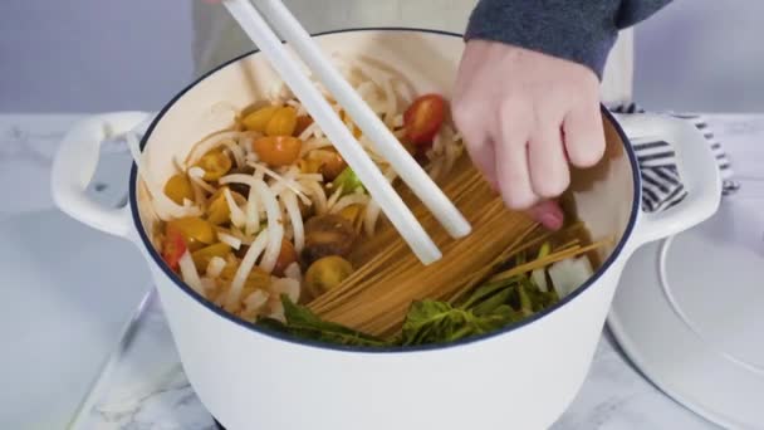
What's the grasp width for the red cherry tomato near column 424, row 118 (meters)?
Something like 0.019 meters.

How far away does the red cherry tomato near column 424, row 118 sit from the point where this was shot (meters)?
The depth is 0.709 meters.

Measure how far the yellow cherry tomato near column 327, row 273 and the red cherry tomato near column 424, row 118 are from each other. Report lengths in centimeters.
About 11.1 centimeters apart.

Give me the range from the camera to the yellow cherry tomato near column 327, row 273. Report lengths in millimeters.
It's roughly 643 millimeters from the lens.

